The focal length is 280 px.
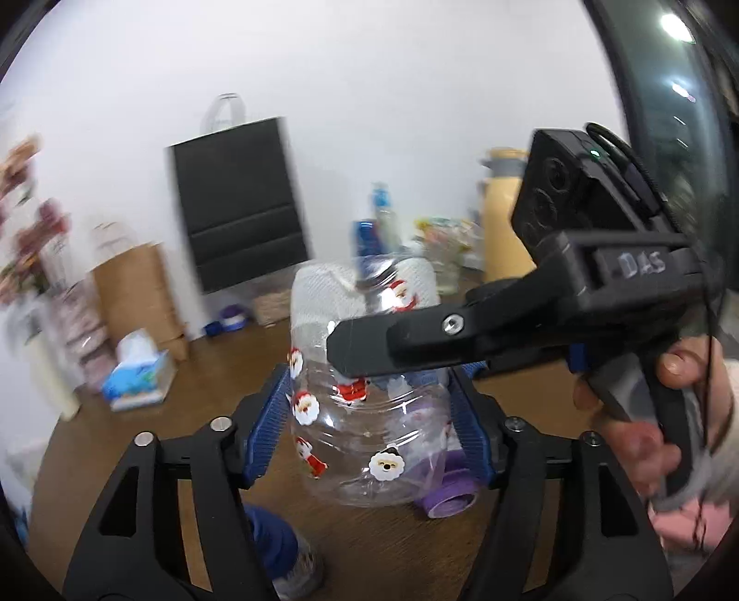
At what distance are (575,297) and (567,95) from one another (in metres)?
1.573

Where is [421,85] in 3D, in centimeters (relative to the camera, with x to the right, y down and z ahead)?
(19.1, -73.5, 79.1)

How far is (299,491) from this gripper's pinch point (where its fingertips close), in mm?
200

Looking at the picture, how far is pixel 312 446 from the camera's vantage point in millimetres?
90

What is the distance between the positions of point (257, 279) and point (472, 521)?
60.8cm

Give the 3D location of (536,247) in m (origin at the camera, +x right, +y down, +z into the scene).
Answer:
(0.104, -0.029, 0.152)

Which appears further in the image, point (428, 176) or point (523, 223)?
point (428, 176)

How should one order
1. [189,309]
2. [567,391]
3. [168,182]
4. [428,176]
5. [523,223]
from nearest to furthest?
[523,223]
[567,391]
[168,182]
[189,309]
[428,176]

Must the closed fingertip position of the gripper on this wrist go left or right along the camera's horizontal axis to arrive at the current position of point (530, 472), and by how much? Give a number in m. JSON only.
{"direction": "right", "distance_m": 0.042}

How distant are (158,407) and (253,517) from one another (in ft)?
1.257

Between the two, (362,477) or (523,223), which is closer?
(362,477)

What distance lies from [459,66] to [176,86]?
1.048 metres

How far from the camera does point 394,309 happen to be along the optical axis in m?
0.097

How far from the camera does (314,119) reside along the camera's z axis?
0.655 m

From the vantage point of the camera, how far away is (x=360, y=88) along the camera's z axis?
0.692 metres

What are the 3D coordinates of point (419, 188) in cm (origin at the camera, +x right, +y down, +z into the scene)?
(17.2, -34.9, 88.6)

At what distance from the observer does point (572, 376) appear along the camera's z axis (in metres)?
0.298

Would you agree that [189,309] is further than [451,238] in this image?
No

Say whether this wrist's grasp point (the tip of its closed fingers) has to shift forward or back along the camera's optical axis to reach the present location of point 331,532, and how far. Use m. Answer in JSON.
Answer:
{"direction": "forward", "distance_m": 0.051}

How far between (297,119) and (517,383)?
0.756 metres

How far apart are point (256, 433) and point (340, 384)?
0.032m

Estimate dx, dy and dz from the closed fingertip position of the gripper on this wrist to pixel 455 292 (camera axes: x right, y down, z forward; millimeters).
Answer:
(198, -38, 489)

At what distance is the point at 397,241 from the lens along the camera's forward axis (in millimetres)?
827

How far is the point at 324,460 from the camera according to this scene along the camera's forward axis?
8.9cm

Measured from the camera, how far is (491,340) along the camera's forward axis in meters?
0.071

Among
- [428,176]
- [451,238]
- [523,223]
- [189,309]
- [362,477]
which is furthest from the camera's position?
[428,176]

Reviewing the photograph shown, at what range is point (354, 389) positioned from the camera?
0.090m
